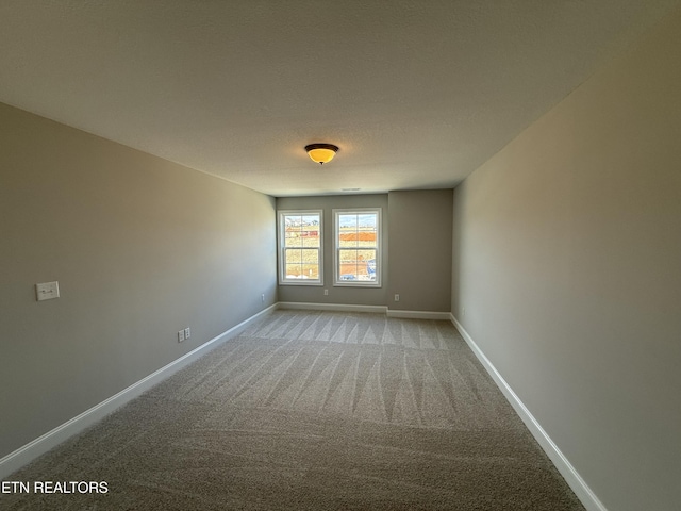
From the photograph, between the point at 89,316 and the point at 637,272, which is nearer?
the point at 637,272

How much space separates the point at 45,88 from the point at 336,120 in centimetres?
168

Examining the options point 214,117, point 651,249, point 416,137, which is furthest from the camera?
point 416,137

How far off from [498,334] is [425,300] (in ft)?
7.47

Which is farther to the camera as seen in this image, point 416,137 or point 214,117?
point 416,137

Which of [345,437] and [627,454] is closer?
[627,454]

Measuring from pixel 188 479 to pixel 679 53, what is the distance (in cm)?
312

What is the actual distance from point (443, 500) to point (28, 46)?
300 centimetres

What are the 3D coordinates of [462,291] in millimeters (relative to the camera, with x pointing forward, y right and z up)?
(4180, 1870, -547)

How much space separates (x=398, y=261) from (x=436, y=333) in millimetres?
1441

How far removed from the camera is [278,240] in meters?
5.71

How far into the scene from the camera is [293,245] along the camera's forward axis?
18.9 feet

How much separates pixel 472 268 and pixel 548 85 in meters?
2.47

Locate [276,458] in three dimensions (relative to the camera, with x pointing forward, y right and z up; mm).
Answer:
(1832, -433, -1364)

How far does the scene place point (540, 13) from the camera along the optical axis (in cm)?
103

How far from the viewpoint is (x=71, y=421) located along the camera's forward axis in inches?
80.8

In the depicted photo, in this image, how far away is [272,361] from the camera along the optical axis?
3281 mm

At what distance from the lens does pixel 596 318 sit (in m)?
1.44

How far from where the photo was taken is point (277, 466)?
176 cm

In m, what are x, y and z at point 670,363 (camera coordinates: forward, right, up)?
(1.05, 1.28, -0.42)

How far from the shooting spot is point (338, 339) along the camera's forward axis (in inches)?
157

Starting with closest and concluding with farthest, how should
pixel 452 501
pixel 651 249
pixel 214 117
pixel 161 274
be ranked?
1. pixel 651 249
2. pixel 452 501
3. pixel 214 117
4. pixel 161 274

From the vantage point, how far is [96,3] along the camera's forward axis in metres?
0.98
